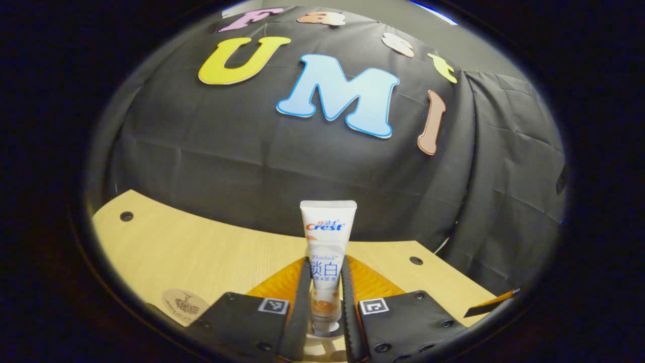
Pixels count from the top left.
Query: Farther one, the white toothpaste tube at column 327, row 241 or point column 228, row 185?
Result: point column 228, row 185
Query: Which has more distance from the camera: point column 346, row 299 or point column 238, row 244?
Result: point column 238, row 244
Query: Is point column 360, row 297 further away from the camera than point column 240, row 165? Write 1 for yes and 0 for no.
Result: 0
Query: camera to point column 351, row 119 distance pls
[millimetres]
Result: 517
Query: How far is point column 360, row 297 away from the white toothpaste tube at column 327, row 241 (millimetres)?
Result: 47
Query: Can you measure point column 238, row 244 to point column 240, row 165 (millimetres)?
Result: 282
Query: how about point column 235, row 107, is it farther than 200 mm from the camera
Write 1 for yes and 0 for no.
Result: 1
